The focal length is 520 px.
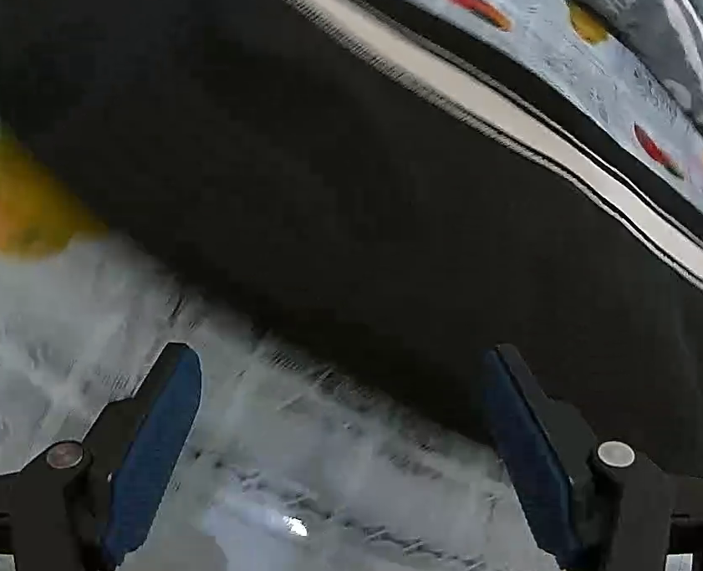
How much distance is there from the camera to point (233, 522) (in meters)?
0.118

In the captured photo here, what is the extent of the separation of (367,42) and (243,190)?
0.114 meters

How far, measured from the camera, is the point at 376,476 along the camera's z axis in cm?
14.1

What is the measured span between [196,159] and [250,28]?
0.237 feet

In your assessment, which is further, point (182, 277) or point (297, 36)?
point (297, 36)

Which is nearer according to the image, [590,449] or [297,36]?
[590,449]

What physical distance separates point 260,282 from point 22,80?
0.106 metres

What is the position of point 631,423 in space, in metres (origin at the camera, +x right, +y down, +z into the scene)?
(0.119, 0.062, 0.193)

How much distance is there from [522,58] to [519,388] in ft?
1.133

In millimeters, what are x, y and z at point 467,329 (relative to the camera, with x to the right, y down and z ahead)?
(40, 16, 174)

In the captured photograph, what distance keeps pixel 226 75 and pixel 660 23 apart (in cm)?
48.7

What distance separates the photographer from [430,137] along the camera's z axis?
210 millimetres

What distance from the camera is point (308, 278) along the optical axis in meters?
0.155

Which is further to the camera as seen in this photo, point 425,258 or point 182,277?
point 425,258

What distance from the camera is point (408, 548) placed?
13.5cm

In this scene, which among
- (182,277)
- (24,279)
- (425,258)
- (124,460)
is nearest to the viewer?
(124,460)

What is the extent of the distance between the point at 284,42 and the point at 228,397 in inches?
5.59

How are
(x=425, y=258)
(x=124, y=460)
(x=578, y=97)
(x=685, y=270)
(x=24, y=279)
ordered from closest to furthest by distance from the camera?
(x=124, y=460), (x=24, y=279), (x=425, y=258), (x=685, y=270), (x=578, y=97)

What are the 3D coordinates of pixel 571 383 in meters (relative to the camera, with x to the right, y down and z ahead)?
(0.087, 0.041, 0.190)

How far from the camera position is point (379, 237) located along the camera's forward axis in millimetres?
173

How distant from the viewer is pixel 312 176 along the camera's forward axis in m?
0.170

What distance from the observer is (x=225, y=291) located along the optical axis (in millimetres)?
145

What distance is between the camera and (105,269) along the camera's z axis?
131mm
